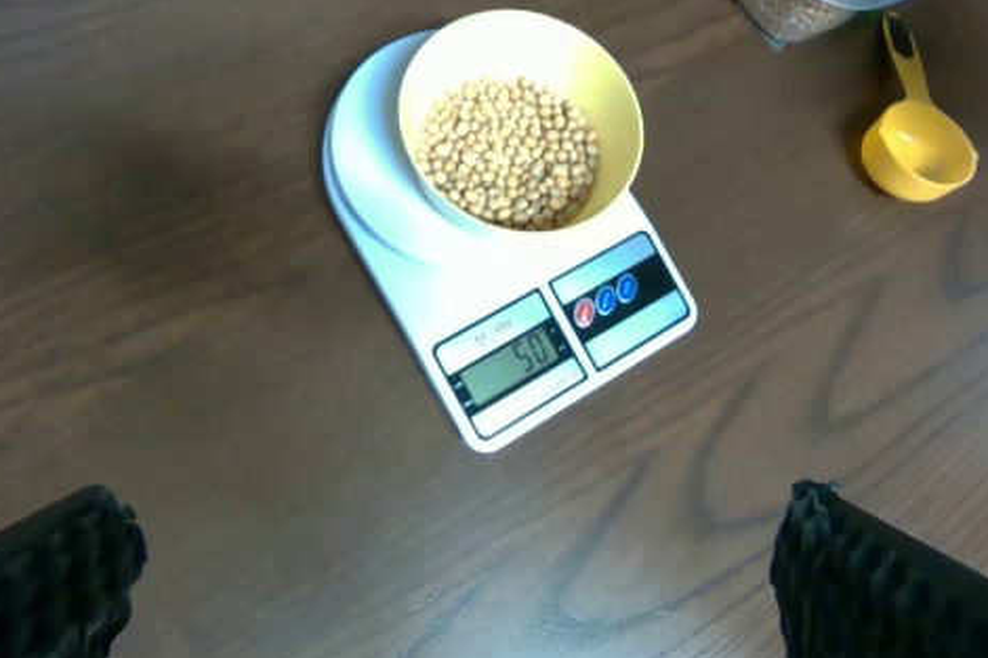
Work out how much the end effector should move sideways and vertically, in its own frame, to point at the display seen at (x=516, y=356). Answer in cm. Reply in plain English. The in-plane displacement from the gripper axis to the display seen at (x=516, y=356) amounts to 2.7 centimeters to the right and 11.8 centimeters down.
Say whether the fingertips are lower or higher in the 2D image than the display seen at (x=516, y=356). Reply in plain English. In the 2D image, the fingertips appear lower than the display seen at (x=516, y=356).
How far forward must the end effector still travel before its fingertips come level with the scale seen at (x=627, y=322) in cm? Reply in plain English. That'd be 26.0 centimeters.
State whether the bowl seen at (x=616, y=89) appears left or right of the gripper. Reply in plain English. Pretty sure it's right.
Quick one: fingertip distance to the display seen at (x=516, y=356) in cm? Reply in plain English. roughly 26.7 centimeters
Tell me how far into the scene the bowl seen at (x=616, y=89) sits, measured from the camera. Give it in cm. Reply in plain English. The bowl seen at (x=616, y=89) sits about 34.5 centimeters away.
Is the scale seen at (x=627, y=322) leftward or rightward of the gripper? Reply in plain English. Looks like right.
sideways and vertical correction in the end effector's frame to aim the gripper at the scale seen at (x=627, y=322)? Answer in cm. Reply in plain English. In the tool frame, pointing the fingers straight at the scale seen at (x=627, y=322) calls for a shift of 9.0 centimeters to the right and 10.9 centimeters down.
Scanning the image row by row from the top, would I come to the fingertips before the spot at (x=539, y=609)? Yes.
